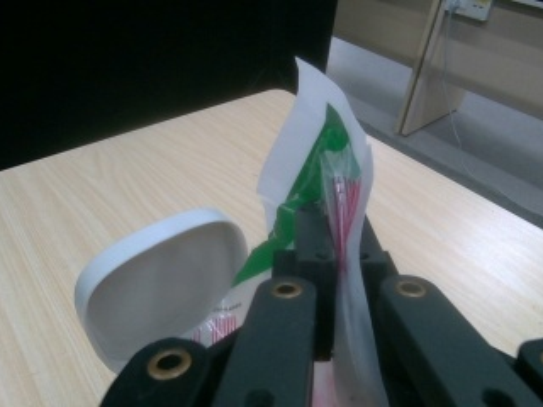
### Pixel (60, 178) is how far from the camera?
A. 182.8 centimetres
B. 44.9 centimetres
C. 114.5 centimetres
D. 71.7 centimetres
B

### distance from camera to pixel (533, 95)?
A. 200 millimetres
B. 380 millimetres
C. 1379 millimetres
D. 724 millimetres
C

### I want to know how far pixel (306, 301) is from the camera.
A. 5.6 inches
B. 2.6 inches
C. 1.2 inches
B

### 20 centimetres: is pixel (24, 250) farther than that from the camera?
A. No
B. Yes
B

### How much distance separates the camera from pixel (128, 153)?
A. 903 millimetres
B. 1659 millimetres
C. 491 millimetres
C

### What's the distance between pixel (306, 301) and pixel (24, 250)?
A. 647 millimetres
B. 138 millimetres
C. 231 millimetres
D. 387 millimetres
D

